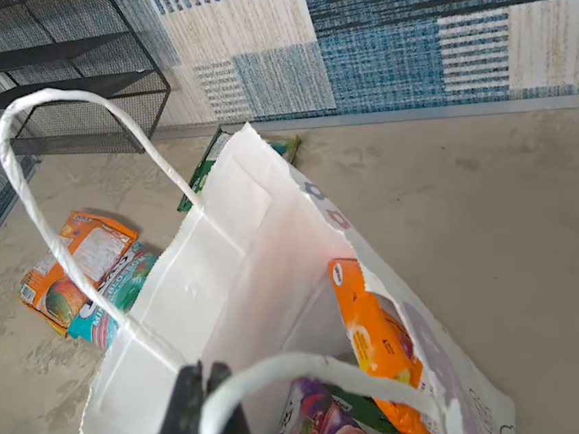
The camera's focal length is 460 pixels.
Operator: Depth of point x=7, y=53 from the viewer? Answer in m.
Robot: 0.637
Operator: Depth reading at point x=121, y=207? Answer in m.
Robot: 0.693
Operator: what is distance of point x=306, y=48 to the camera
Answer in m.
Robot: 0.614
Operator: Between point x=121, y=207 and point x=306, y=48, what's the distance? Answer in m.
Robot: 0.356
Operator: Find the distance between point x=504, y=46 and the camera. Answer in m.
Robot: 0.567
